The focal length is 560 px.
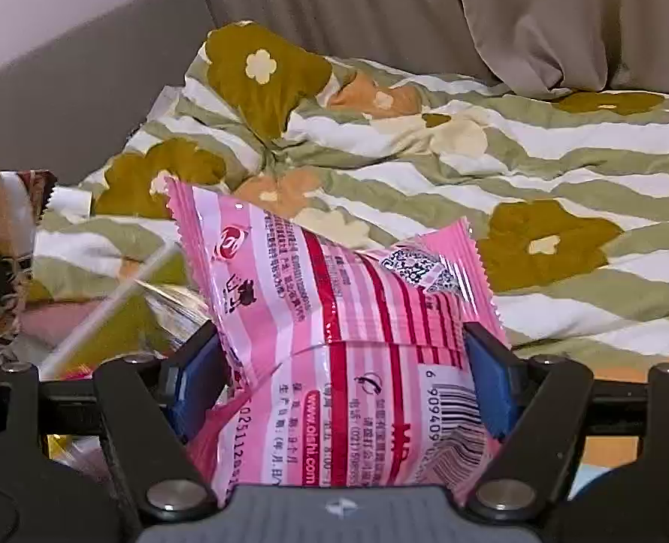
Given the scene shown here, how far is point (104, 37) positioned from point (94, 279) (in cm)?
76.6

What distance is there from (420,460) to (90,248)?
3.115 ft

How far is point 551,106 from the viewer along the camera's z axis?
110.1 cm

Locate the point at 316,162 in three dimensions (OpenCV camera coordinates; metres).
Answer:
(-0.040, -0.234, 1.189)

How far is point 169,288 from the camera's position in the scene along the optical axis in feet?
1.428

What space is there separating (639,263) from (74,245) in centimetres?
93.7

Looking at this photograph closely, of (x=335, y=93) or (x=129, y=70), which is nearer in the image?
(x=335, y=93)

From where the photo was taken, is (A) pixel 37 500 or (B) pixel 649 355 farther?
(B) pixel 649 355

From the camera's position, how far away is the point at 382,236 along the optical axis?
92.0 cm

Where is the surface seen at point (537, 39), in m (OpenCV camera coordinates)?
(0.489, -0.545, 1.192)

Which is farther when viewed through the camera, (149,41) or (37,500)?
(149,41)

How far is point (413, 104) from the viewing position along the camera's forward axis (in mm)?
1252

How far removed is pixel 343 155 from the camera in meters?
1.155

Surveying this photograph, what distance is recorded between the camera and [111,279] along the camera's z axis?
93.8cm

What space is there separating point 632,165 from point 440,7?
0.693 m

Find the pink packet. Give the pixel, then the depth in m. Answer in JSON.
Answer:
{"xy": [331, 309], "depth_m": 0.121}

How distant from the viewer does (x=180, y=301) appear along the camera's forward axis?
42.1 cm

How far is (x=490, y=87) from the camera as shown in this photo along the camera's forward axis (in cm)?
133.8
